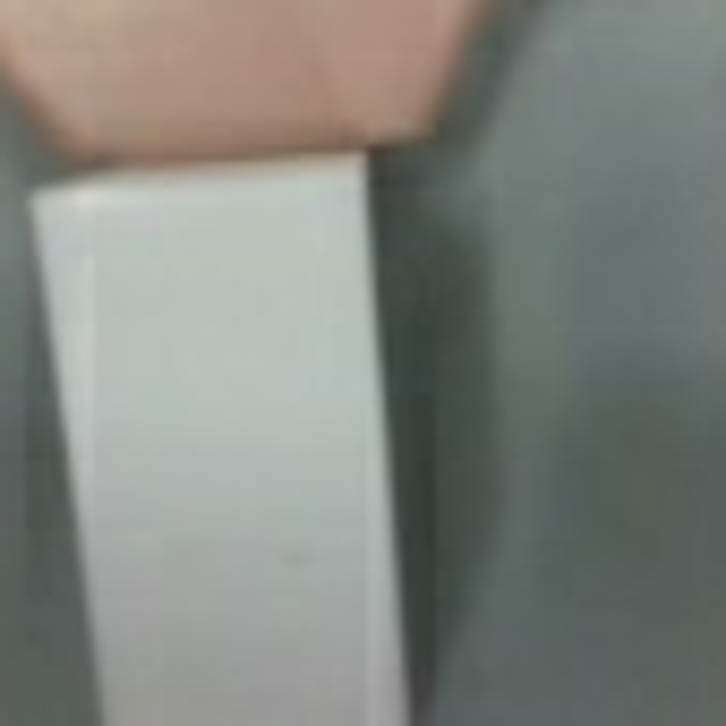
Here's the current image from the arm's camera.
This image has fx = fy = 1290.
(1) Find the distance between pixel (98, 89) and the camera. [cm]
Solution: ~10.2 cm.
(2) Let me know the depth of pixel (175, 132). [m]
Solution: ~0.102 m.
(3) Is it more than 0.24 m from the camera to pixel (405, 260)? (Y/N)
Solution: N.
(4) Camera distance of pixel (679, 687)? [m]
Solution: ~0.128 m.
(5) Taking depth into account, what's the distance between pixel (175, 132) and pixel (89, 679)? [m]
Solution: ~0.057 m.
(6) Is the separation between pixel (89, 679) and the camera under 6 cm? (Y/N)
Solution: N.
